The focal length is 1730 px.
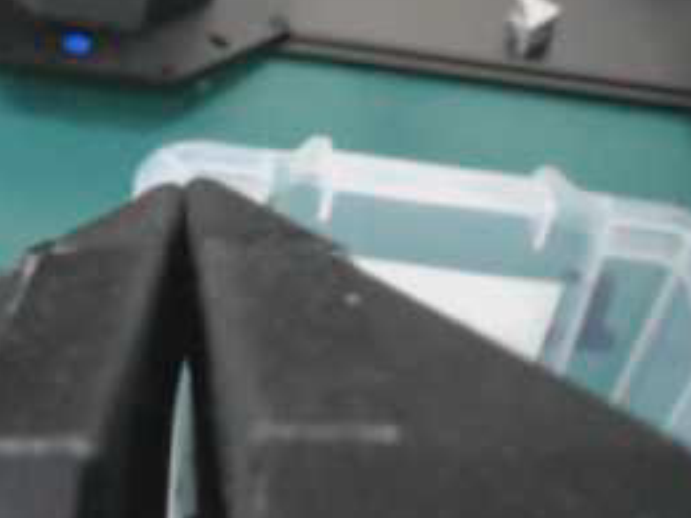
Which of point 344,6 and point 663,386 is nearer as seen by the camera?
point 663,386

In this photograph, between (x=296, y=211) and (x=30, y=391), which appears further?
(x=296, y=211)

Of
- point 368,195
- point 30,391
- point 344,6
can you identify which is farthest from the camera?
point 344,6

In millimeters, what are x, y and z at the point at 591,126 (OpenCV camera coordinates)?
(112, -61, 800)

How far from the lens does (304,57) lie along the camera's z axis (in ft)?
2.588

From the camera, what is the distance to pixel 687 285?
1.708 feet

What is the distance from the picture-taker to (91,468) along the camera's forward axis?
93 millimetres

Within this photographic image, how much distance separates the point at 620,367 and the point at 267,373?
46.6 centimetres

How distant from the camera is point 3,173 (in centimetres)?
68.7

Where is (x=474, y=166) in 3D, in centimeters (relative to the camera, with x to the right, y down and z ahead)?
(5.6, -4.1, 75.8)

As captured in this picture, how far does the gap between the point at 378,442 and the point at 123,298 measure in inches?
1.15

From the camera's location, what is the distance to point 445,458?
0.092 m

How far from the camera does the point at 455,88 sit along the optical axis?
0.800 meters

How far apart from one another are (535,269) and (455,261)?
0.024m

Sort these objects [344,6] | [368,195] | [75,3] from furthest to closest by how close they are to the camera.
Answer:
[344,6], [75,3], [368,195]

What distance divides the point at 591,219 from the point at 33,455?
1.434 feet

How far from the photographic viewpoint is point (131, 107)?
0.738 metres

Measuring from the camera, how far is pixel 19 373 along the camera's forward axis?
103 millimetres

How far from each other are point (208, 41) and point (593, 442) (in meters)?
0.666

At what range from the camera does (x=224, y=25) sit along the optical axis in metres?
0.758

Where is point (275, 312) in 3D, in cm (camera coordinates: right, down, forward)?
(-0.5, 0.4, 11.5)

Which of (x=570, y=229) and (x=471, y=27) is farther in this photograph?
(x=471, y=27)

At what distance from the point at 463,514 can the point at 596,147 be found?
2.351ft
